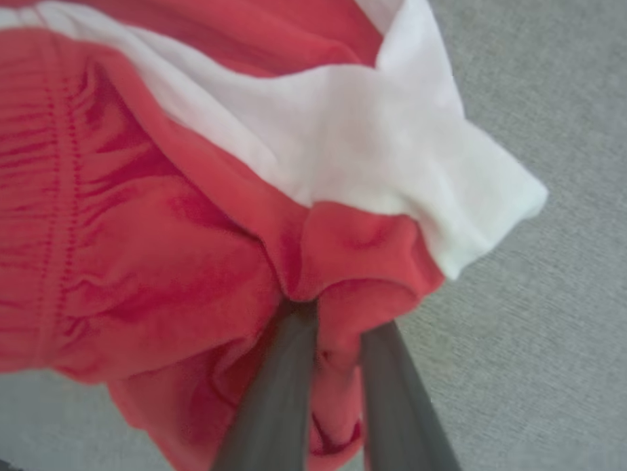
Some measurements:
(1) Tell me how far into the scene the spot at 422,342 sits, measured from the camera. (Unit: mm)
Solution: 126
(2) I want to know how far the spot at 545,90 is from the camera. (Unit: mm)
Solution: 118
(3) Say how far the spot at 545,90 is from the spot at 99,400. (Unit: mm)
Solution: 205
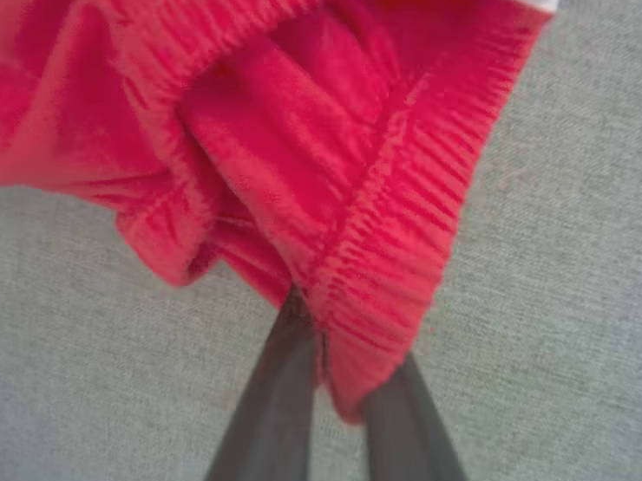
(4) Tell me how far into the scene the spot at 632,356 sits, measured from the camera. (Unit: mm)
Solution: 112
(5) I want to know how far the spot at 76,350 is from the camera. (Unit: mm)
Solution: 140
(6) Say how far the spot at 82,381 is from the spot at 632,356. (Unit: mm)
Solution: 163
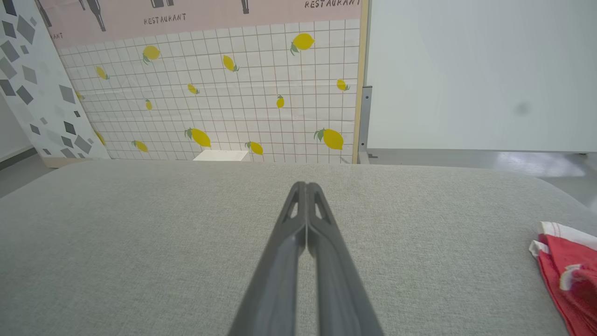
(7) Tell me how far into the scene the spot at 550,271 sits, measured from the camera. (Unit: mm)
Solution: 215
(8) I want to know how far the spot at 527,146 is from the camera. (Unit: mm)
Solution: 984
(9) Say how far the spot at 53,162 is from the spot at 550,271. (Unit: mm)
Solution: 2024
